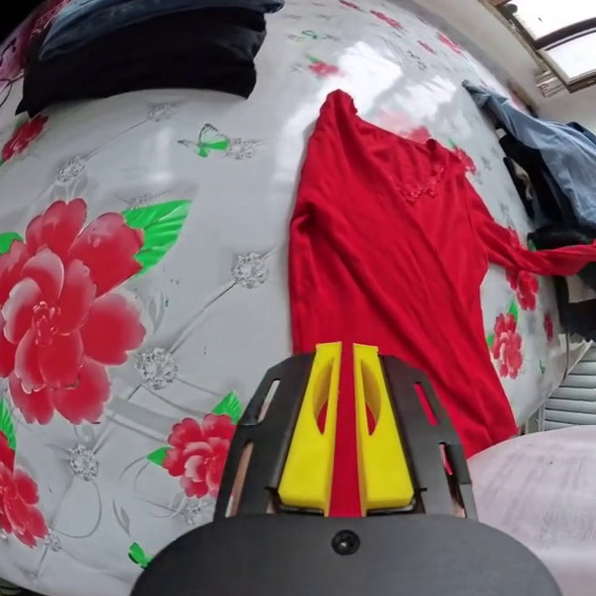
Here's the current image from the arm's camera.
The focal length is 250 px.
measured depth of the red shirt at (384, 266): 10.9 inches.
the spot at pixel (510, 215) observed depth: 18.0 inches.
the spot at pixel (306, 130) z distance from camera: 11.7 inches.
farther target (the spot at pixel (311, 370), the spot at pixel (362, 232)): The spot at pixel (362, 232).
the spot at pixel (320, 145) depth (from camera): 11.0 inches.
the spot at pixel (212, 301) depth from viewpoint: 8.6 inches.
